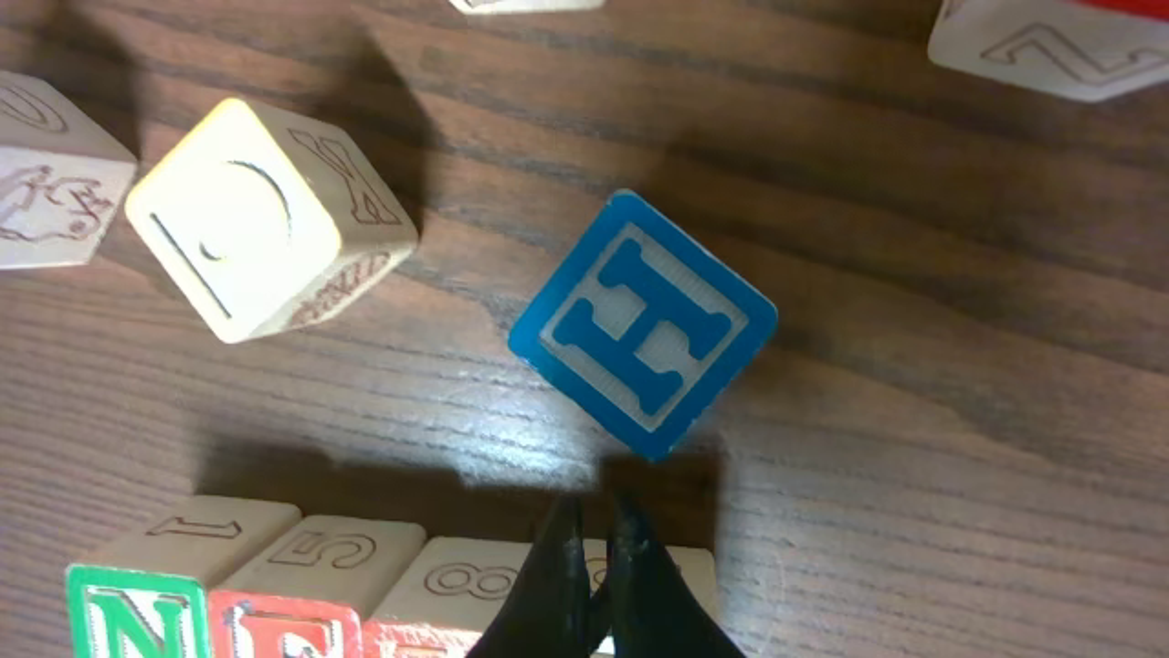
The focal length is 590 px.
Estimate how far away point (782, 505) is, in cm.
11.8
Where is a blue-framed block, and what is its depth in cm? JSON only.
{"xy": [643, 328], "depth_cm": 8.7}
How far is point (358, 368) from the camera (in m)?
0.13
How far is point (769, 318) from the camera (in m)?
0.08
